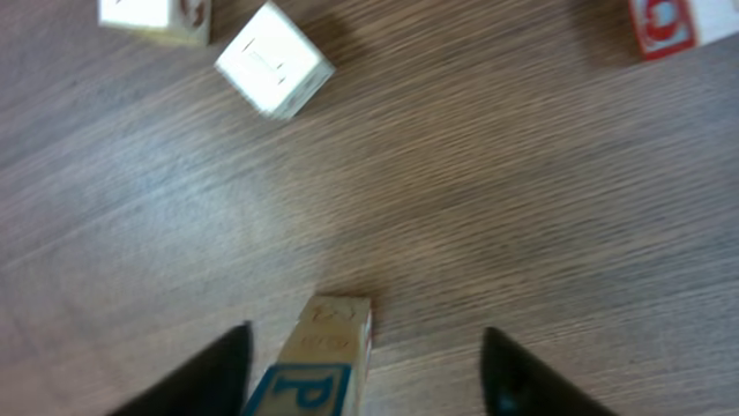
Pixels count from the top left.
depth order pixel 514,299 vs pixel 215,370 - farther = pixel 514,299
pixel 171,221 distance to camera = 19.1 centimetres
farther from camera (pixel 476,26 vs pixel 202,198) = pixel 202,198
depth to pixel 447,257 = 17.8 centimetres
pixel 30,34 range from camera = 18.2 centimetres
